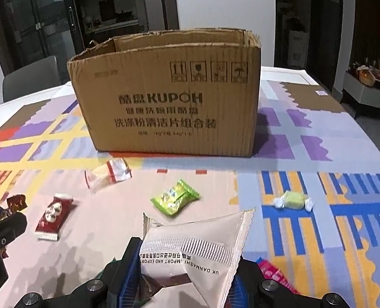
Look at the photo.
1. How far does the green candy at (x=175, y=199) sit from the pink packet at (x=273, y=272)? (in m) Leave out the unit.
0.126
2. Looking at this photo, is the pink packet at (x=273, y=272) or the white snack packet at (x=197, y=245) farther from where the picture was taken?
pink packet
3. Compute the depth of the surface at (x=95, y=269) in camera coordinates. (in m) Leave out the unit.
0.184
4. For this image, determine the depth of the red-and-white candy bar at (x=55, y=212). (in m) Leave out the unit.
0.221
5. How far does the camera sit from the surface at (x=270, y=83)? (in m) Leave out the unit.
0.528
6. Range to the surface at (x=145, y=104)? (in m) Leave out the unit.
0.265
